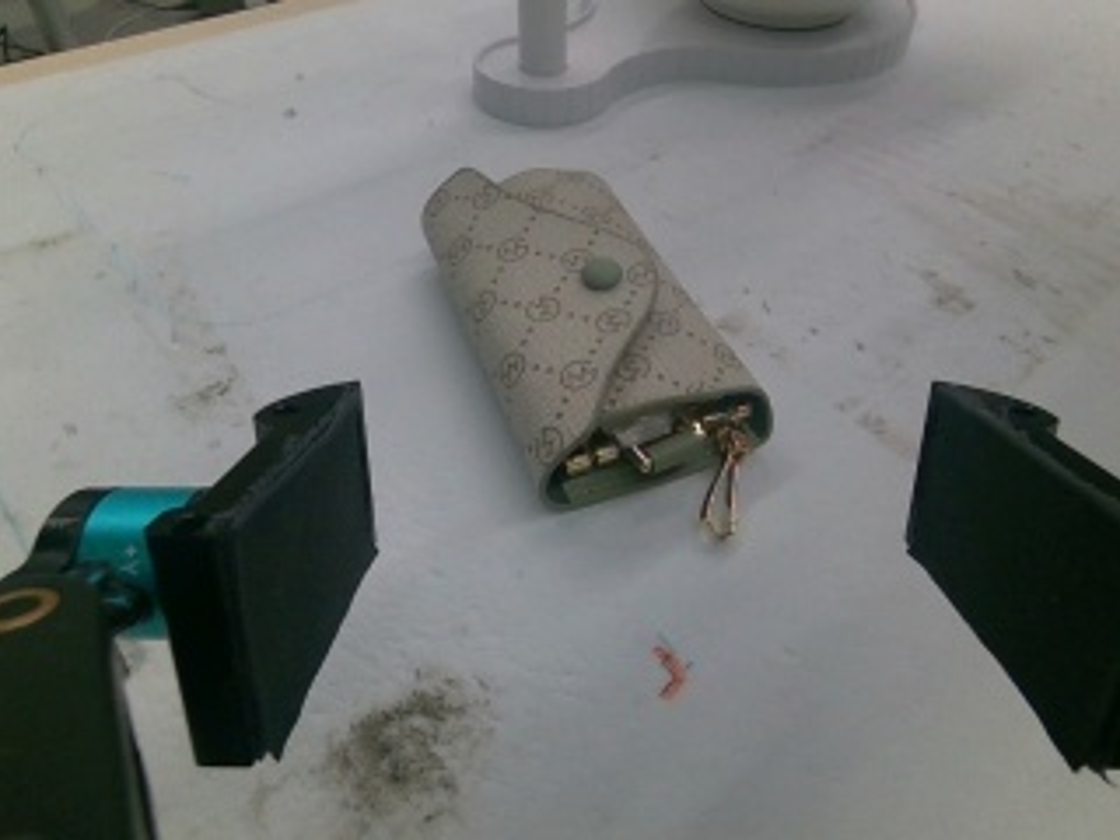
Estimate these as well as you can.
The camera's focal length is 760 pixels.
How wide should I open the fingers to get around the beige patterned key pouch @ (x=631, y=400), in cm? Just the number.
6
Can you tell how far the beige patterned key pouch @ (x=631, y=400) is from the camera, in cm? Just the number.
17
